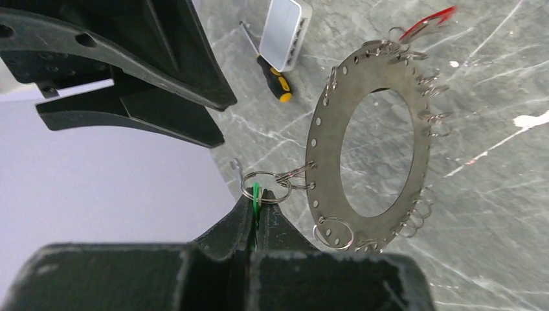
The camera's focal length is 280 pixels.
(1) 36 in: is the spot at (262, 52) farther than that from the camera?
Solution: no
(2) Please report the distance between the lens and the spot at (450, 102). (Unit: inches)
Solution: 11 in
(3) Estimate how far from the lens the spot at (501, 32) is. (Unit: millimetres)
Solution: 239 mm
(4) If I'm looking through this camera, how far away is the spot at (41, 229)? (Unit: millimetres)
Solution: 545 mm
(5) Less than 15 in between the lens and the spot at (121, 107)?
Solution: yes
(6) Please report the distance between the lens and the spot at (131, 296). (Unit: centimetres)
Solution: 3 cm
